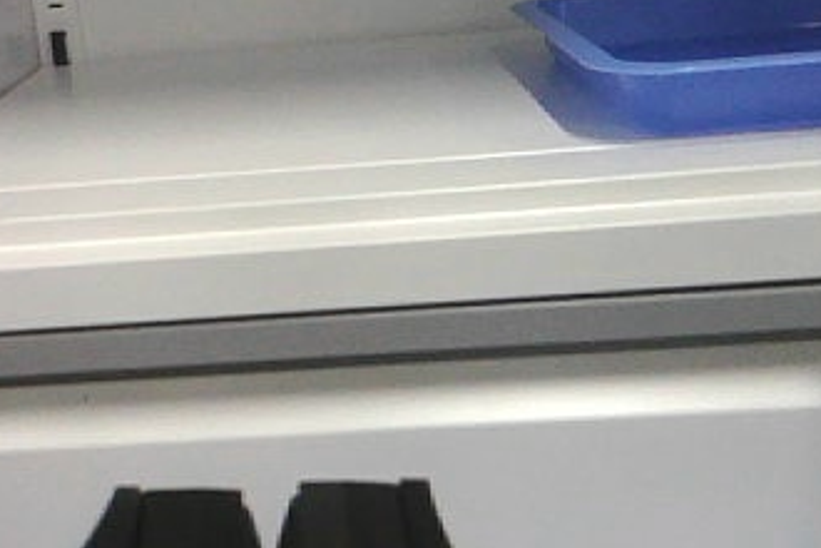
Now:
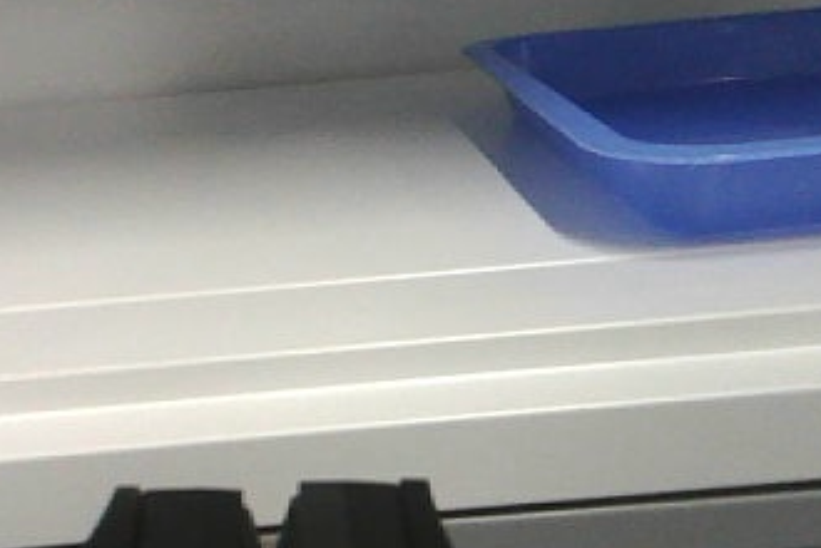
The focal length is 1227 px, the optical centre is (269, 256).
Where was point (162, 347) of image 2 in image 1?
[276, 197]
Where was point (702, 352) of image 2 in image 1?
[656, 199]
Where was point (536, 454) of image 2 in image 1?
[532, 260]
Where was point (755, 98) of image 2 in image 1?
[752, 47]
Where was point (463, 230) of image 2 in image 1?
[499, 132]
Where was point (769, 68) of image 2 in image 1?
[772, 26]
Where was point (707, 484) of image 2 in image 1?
[652, 284]
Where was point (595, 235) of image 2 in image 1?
[597, 134]
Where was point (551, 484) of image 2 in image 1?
[543, 282]
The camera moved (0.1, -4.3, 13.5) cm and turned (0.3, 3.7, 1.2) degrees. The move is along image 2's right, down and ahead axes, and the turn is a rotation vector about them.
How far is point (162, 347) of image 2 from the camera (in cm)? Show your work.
Same point in image 1: (276, 197)
Lens distortion: small
Without the rotation = (276, 197) rotated by (-0.3, -3.7, -1.2) degrees = (196, 204)
Parallax in y = 204 − 347 = -143 px
Pixels from centre = 204 − 256 = -52 px
Depth = (focal length × move down − pixels from centre × move ahead) ÷ parallax = (1227 × (-4.3) − (-52) × 13.5) ÷ (-143) = (-5276.1 − (-702)) ÷ (-143) = -4574.1 ÷ (-143) = 32.0 cm
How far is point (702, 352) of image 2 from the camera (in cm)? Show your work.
Same point in image 1: (656, 199)
Lens distortion: small
Without the rotation = (656, 199) rotated by (-0.3, -3.7, -1.2) degrees = (569, 199)
Parallax in y = 199 − 352 = -153 px
Pixels from centre = 199 − 256 = -57 px
Depth = (focal length × move down − pixels from centre × move ahead) ÷ parallax = (1227 × (-4.3) − (-57) × 13.5) ÷ (-153) = (-5276.1 − (-769.5)) ÷ (-153) = -4506.6 ÷ (-153) = 29.5 cm
